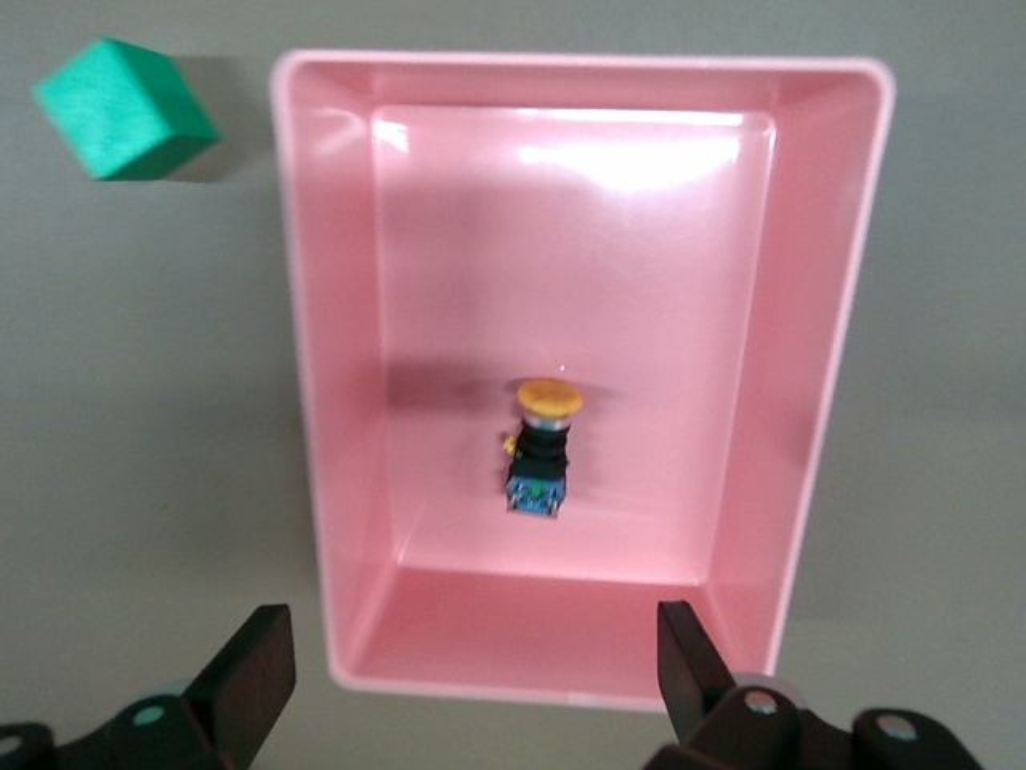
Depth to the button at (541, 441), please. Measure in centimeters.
Maybe 37cm.
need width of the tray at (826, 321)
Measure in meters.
Maybe 0.24m.
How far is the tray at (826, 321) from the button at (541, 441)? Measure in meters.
Estimated: 0.17m.
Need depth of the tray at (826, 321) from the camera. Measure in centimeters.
I'd estimate 27cm.
